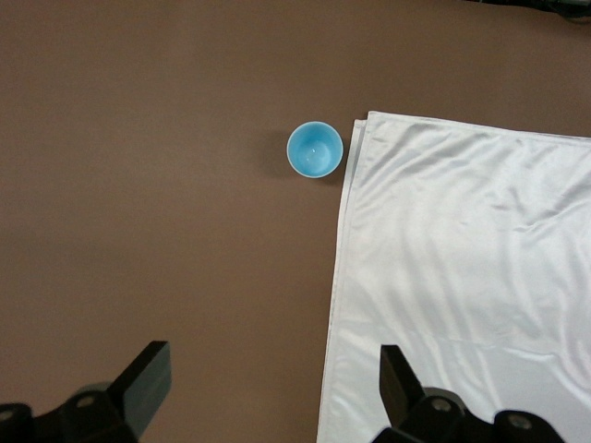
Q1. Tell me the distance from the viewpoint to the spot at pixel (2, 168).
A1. 58.6 cm

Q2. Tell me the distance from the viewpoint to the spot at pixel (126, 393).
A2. 11.5 cm

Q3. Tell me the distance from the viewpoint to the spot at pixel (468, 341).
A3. 58.0 cm

